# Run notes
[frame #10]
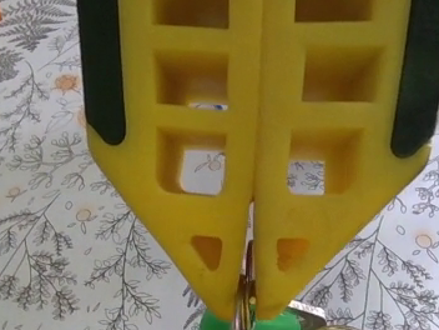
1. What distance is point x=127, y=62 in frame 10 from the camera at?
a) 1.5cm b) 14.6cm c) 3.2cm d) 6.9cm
d
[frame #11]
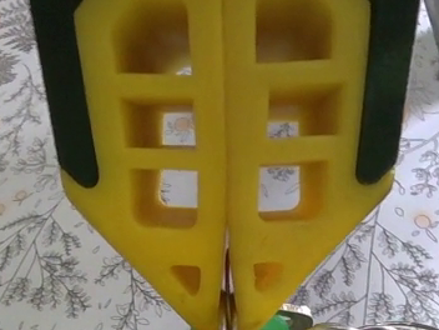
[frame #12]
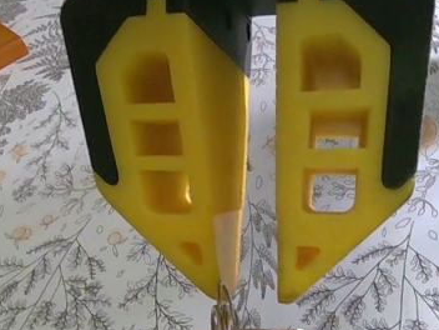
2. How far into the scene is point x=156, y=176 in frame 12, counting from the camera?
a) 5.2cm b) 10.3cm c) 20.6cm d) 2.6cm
b
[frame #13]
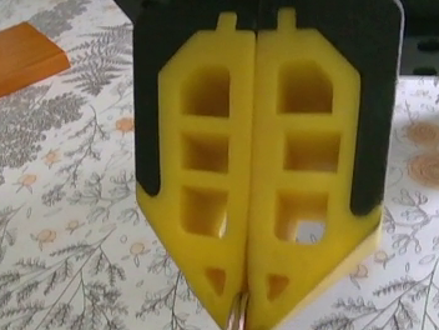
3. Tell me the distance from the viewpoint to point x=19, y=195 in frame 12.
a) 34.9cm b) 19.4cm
a
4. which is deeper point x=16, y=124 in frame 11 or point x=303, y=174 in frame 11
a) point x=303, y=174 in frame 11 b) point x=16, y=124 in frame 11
b
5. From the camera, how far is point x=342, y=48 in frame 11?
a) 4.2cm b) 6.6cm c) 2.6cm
b
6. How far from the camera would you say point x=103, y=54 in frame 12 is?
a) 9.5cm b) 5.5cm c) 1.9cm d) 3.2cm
a
